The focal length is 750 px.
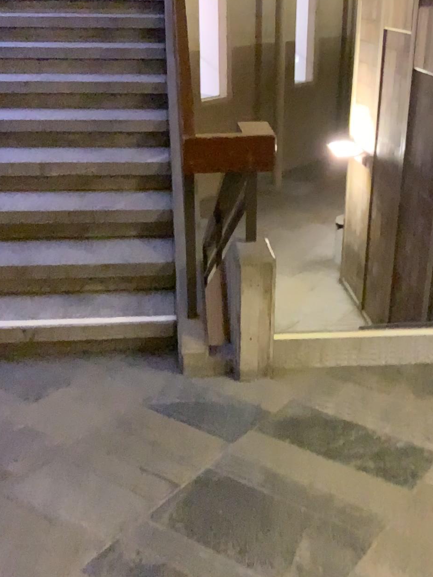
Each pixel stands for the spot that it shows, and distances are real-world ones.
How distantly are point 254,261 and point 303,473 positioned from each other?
31.5 inches

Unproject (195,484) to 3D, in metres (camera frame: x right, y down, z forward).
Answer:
(-0.07, 0.60, 2.30)

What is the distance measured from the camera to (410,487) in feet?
7.40

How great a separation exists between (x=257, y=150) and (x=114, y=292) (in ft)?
3.49

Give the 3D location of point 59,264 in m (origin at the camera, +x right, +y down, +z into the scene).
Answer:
(-0.70, -0.11, 3.39)

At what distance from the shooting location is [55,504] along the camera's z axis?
7.27 ft

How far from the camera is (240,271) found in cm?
274

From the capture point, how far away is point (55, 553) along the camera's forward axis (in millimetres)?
2022

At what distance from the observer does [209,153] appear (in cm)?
262

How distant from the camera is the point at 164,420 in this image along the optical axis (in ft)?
8.66

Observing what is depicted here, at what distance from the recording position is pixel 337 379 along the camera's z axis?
2925 mm

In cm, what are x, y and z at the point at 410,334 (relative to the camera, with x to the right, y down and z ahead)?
(88, 21, 331)

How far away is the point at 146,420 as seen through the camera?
2641 mm

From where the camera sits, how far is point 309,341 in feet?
10.3
